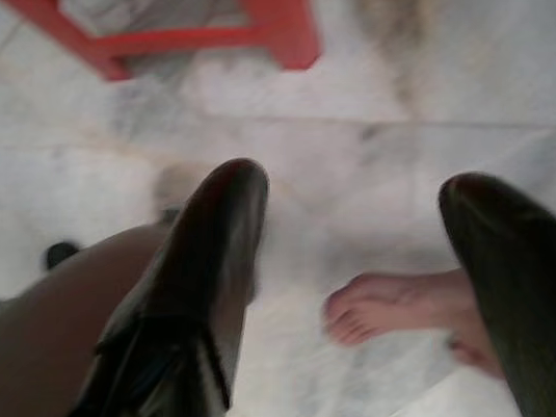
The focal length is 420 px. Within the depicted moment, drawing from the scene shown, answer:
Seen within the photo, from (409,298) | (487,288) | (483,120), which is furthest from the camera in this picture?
(483,120)

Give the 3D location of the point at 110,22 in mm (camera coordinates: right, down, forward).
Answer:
(-251, -280, 638)

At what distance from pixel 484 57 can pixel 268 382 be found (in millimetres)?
578

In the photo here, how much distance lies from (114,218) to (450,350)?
54.6 cm

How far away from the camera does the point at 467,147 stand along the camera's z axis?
0.598 m

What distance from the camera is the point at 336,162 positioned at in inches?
24.46

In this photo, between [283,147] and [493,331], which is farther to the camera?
[283,147]

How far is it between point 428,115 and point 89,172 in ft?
1.699

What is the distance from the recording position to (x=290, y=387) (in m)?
0.661

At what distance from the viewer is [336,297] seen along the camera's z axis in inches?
19.68

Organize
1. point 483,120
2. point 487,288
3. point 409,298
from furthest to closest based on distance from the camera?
point 483,120 > point 409,298 > point 487,288

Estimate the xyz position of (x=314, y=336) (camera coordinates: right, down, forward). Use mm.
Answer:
(56, 193, 648)

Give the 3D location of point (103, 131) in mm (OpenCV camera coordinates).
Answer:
(-266, -118, 656)

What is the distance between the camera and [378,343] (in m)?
0.638

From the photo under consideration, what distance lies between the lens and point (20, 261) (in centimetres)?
69.2

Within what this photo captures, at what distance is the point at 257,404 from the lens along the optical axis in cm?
67.0

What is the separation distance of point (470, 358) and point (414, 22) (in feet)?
1.634

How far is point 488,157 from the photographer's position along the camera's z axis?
59.7 centimetres

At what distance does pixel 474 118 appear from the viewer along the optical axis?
594 millimetres

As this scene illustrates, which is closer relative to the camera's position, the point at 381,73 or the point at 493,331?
the point at 493,331

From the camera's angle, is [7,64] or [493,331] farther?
[7,64]

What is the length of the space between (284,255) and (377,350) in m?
0.200

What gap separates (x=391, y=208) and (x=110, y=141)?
436 mm
